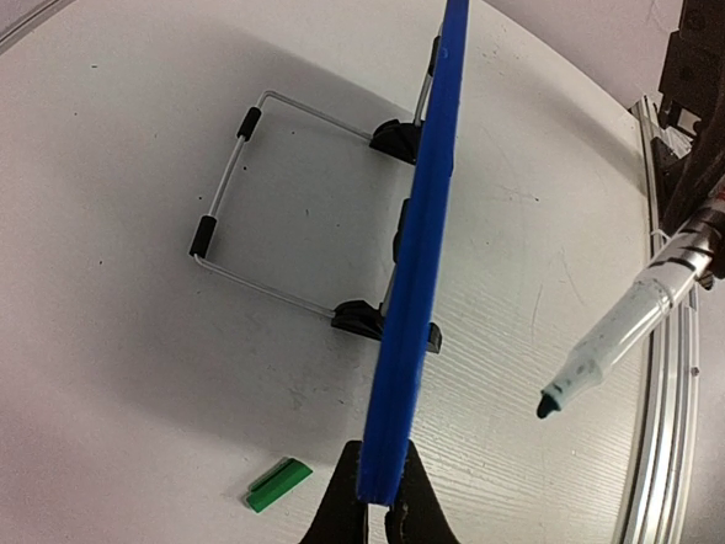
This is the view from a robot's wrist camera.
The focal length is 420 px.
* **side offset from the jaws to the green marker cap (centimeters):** 6.2 left
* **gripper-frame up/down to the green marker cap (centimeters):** 12.9 down
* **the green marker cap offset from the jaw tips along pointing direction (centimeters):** 6.7
